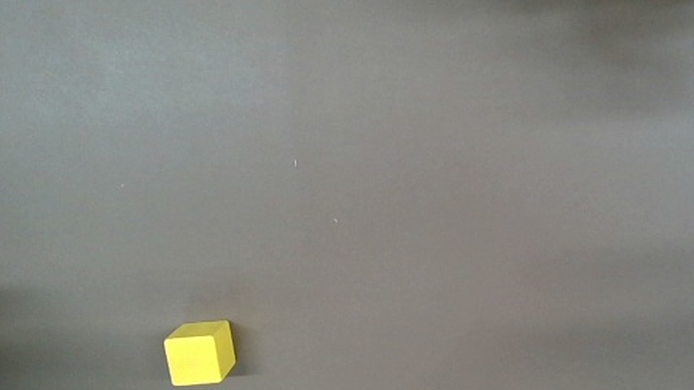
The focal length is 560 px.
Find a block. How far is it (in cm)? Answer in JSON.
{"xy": [199, 354], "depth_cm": 53.8}
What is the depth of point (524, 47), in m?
0.529
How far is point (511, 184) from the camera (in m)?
0.557
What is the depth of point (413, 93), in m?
0.537
